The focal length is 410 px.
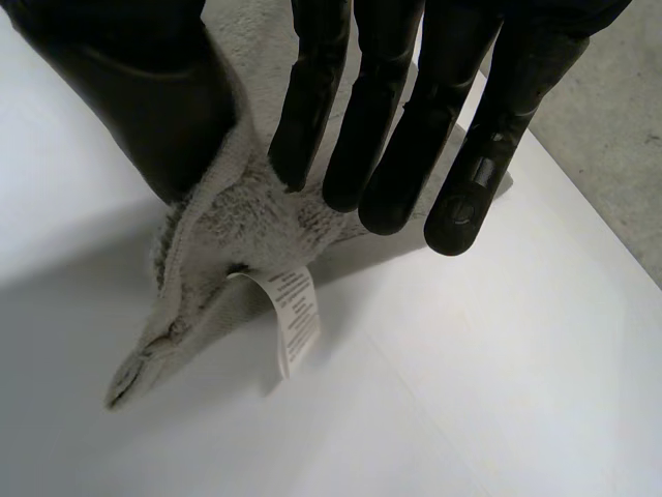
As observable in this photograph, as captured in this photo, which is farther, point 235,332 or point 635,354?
point 635,354

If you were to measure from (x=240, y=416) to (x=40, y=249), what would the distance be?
0.091 m

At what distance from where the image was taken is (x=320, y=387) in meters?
0.171

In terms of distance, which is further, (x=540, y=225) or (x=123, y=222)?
(x=540, y=225)

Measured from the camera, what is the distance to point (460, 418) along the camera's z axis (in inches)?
8.21

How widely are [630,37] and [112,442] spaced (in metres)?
0.675

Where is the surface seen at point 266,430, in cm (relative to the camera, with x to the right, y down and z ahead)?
(-2.2, 6.8, 15.0)

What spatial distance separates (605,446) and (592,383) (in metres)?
0.046

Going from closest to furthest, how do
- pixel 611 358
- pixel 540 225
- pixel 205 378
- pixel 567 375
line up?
pixel 205 378, pixel 567 375, pixel 611 358, pixel 540 225

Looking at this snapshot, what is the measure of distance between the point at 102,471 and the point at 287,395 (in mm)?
66

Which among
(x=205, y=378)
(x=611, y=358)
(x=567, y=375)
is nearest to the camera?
(x=205, y=378)

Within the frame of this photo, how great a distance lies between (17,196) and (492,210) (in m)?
0.335

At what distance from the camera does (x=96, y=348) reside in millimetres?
133

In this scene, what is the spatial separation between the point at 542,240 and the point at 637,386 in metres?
0.148

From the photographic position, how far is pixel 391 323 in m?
0.215

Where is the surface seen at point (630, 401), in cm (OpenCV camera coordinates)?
(24.7, 12.7, 32.9)

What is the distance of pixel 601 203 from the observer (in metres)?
0.594

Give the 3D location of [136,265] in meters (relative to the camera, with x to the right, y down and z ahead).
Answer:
(-0.072, 0.008, 0.153)

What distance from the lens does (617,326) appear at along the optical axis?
39.8 cm

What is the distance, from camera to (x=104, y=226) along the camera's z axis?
15.3 cm

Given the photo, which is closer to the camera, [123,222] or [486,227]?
[123,222]

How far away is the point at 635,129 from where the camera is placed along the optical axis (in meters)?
0.541

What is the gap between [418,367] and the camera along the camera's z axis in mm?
210
